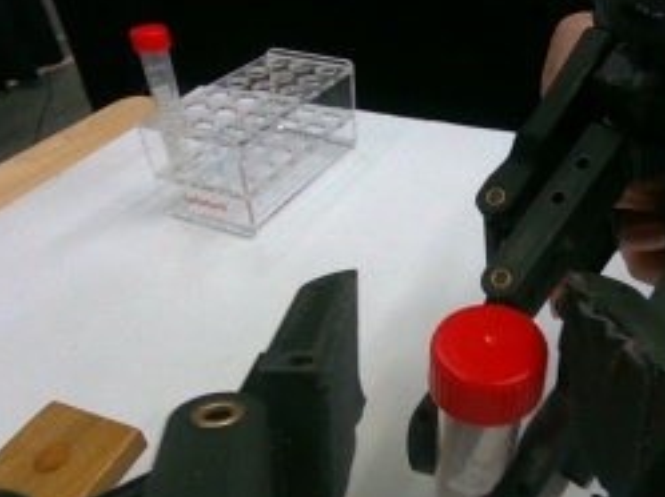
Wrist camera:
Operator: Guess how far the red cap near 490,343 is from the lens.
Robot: The camera is 103 mm from the red cap near 490,343.
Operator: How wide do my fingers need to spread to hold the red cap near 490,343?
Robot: I'd say 20 mm.
